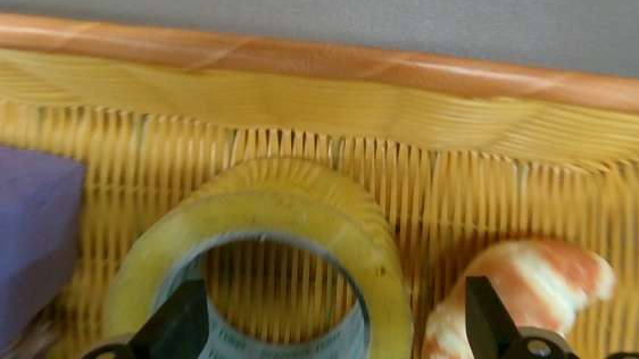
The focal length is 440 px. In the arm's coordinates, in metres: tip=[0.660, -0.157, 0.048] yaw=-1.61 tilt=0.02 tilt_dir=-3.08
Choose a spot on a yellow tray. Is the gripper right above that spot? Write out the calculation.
Yellow tray: at (475, 153)
Going straight down, the gripper lands at: (342, 239)
Gap right in the image ≈ 0.060 m
Gap up in the image ≈ 0.040 m
Image right, in the arm's axes = (cos(yaw), sin(yaw)) = (cos(-1.61), sin(-1.61)) = (-0.039, -0.999)
Image up, in the arm's axes = (-sin(yaw), cos(yaw)) = (0.999, -0.039)
Move = gap right * image right + gap up * image up = 0.060 * (-0.039, -0.999) + 0.040 * (0.999, -0.039) = (0.038, -0.061) m
Goal = tip + move = (0.660, -0.157) + (0.038, -0.061) = (0.698, -0.218) m
Length of the move = sqrt(0.038^2 + (-0.061)^2) = 0.072 m
Lined up (within 0.02 m)? 0.072 >= 0.02, so no
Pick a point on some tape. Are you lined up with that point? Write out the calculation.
Tape: at (291, 201)
Going straight down, the gripper lands at: (342, 239)
Gap right in the image ≈ -0.014 m
Gap up in the image ≈ 0.034 m
Image right, in the arm's axes = (cos(yaw), sin(yaw)) = (cos(-1.61), sin(-1.61)) = (-0.039, -0.999)
Image up, in the arm's axes = (-sin(yaw), cos(yaw)) = (0.999, -0.039)
Move = gap right * image right + gap up * image up = -0.014 * (-0.039, -0.999) + 0.034 * (0.999, -0.039) = (0.035, 0.013) m
Goal = tip + move = (0.660, -0.157) + (0.035, 0.013) = (0.695, -0.144) m
Length of the move = sqrt(0.035^2 + 0.013^2) = 0.037 m
Lined up (within 0.02 m)? 0.037 >= 0.02, so no
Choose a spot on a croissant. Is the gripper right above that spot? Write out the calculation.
Croissant: at (544, 281)
Going straight down, the gripper lands at: (342, 239)
Gap right in the image ≈ 0.080 m
Gap up in the image ≈ -0.004 m
Image right, in the arm's axes = (cos(yaw), sin(yaw)) = (cos(-1.61), sin(-1.61)) = (-0.039, -0.999)
Image up, in the arm's axes = (-sin(yaw), cos(yaw)) = (0.999, -0.039)
Move = gap right * image right + gap up * image up = 0.080 * (-0.039, -0.999) + (-0.004) * (0.999, -0.039) = (-0.007, -0.080) m
Goal = tip + move = (0.660, -0.157) + (-0.007, -0.080) = (0.653, -0.237) m
Length of the move = sqrt((-0.007)^2 + (-0.080)^2) = 0.080 m
Lined up (within 0.02 m)? 0.080 >= 0.02, so no
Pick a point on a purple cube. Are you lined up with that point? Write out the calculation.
Purple cube: at (41, 184)
Going straight down, the gripper lands at: (342, 239)
Gap right in the image ≈ -0.114 m
Gap up in the image ≈ 0.037 m
Image right, in the arm's axes = (cos(yaw), sin(yaw)) = (cos(-1.61), sin(-1.61)) = (-0.039, -0.999)
Image up, in the arm's axes = (-sin(yaw), cos(yaw)) = (0.999, -0.039)
Move = gap right * image right + gap up * image up = -0.114 * (-0.039, -0.999) + 0.037 * (0.999, -0.039) = (0.041, 0.112) m
Goal = tip + move = (0.660, -0.157) + (0.041, 0.112) = (0.701, -0.045) m
Length of the move = sqrt(0.041^2 + 0.112^2) = 0.119 m
Lined up (within 0.02 m)? 0.119 >= 0.02, so no
